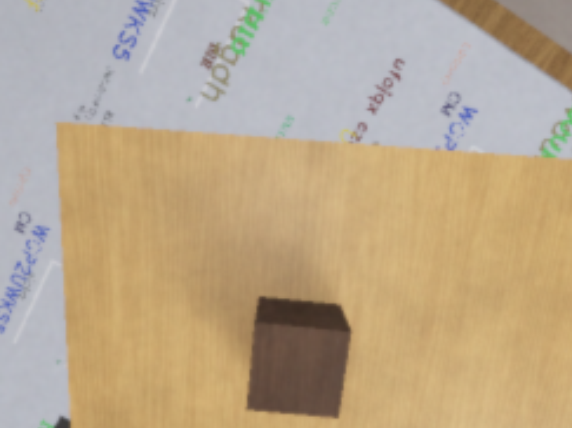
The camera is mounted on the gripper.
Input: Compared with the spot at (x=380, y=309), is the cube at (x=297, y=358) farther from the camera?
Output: no
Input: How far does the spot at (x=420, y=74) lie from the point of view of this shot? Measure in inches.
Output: 10.6 in
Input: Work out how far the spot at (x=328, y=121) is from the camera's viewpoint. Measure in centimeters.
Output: 27.2 cm
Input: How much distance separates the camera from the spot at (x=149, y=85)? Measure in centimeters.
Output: 27.0 cm
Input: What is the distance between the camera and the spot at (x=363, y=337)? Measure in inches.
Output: 11.2 in
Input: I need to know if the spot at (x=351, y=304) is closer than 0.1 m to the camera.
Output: no
